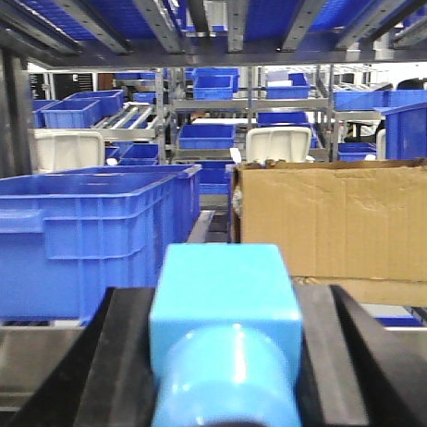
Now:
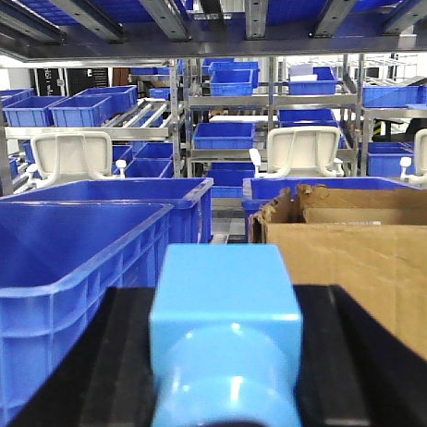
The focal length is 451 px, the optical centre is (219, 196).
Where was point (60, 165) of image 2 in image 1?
[56, 163]
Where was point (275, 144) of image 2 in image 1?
[254, 143]
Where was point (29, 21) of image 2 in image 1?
[55, 37]
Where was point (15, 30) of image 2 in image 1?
[44, 44]
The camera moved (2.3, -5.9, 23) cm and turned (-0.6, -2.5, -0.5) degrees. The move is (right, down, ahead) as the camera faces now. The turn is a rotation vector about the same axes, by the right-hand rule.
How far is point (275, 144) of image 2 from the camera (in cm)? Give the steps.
Match in image 1: (254, 143)
Lens distortion: small
Without the rotation = (254, 143) rotated by (0.6, 2.5, 0.5) degrees = (274, 138)
Parallax in y = 138 - 144 = -6 px, too small to triangulate
Depth by eye ~ 234.5 cm
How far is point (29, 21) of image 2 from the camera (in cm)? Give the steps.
Match in image 1: (55, 37)
Lens distortion: small
Without the rotation = (55, 37) rotated by (0.6, 2.5, 0.5) degrees = (78, 33)
Parallax in x = 78 - 29 = 49 px
Pixels from centre = 78 - 219 = -141 px
Depth = (focal length * move right - pixels from centre * move ahead) / parallax = (451 * 2.3 - (-141) * 23) / 49 = (1037.3 - (-3243)) / 49 = 4280.3 / 49 = 87.4 cm
